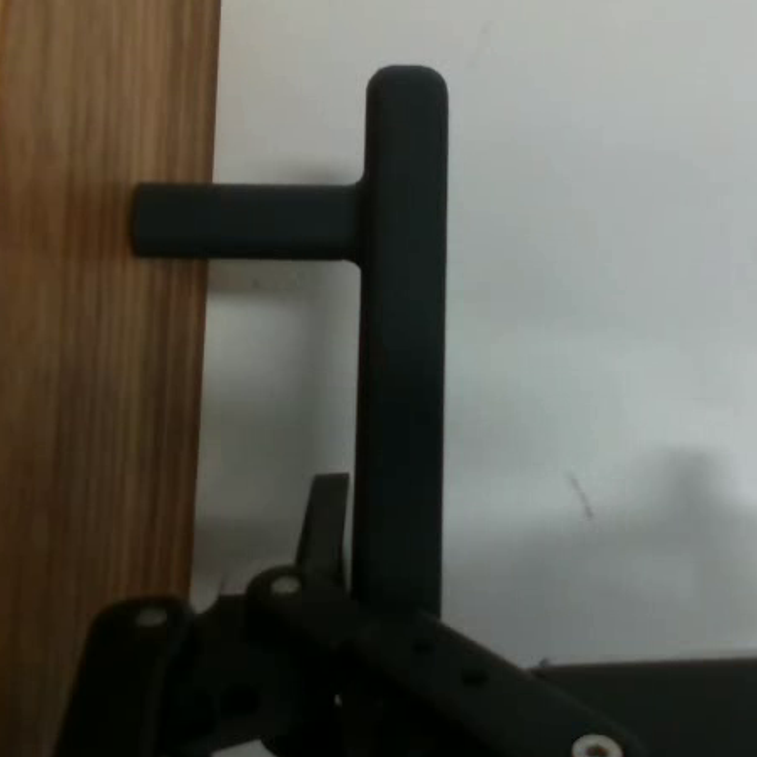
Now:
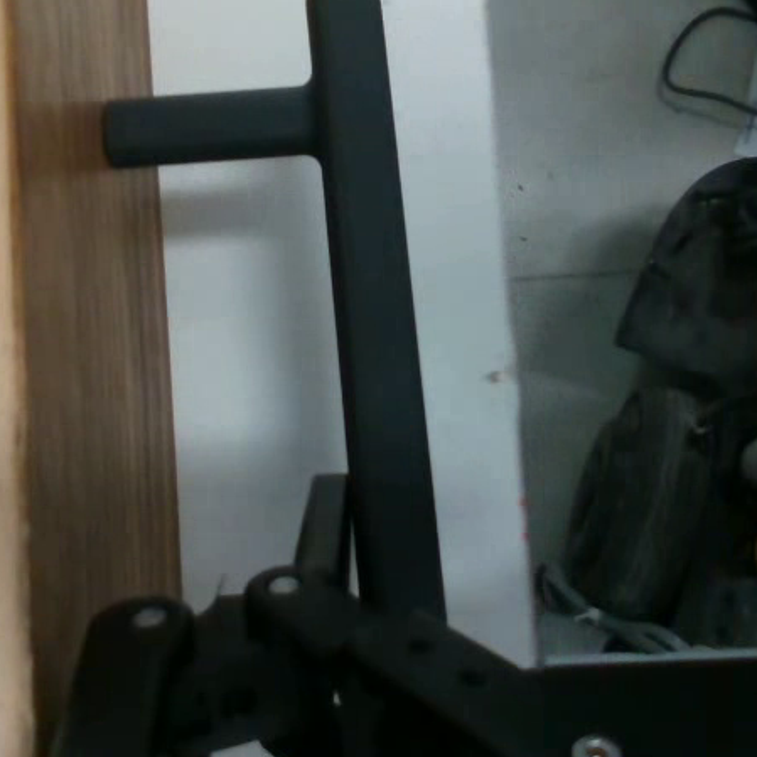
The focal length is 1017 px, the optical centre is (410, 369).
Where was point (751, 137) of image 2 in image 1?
out of view
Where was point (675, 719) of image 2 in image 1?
on the gripper
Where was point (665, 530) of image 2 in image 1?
out of view
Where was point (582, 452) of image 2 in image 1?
out of view
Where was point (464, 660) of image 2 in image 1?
on the gripper
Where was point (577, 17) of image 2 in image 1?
out of view
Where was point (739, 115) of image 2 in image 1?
out of view
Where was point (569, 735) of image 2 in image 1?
on the gripper
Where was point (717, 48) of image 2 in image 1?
out of view
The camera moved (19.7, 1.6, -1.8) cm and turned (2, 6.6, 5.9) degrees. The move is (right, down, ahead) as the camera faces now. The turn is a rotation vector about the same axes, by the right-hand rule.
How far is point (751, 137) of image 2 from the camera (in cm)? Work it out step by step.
Same point in image 1: out of view, so can't triangulate
Estimated depth ≈ 87.3 cm
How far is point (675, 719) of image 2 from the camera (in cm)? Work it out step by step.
Same point in image 1: it moves with the camera, so can't triangulate
Estimated depth ≈ 10.6 cm
